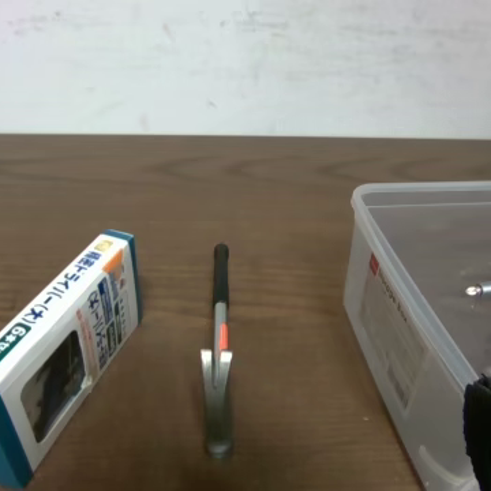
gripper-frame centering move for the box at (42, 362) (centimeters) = left 9.9, then down 7.5
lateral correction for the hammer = left
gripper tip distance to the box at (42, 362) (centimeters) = 16.0
